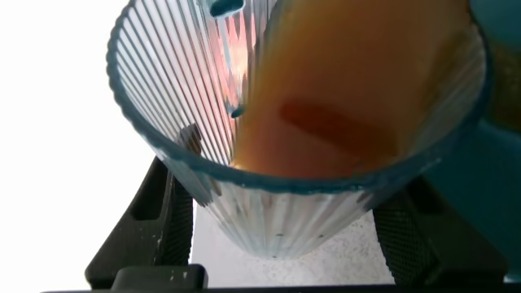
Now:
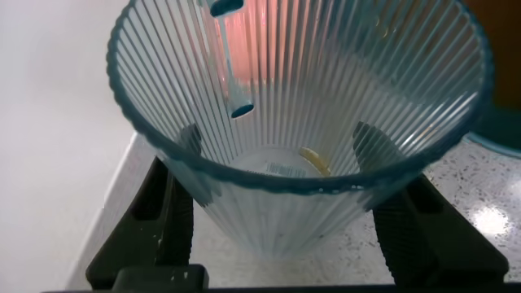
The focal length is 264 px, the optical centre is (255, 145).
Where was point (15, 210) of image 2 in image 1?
hidden
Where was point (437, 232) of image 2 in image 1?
on the gripper
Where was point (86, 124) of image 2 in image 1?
hidden
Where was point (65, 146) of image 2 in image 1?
hidden
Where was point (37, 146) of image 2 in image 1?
[124, 204]
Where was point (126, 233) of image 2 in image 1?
on the gripper
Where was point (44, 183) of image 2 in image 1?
hidden
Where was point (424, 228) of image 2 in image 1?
on the gripper
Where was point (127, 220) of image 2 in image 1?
on the gripper
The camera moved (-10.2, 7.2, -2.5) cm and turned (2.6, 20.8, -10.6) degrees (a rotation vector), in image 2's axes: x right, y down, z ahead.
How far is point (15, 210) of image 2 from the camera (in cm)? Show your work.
In image 1: hidden, so can't triangulate
Depth by eye ~ 49.9 cm
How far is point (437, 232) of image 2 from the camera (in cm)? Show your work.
In image 1: it moves with the camera, so can't triangulate
Depth by eye ~ 7.2 cm
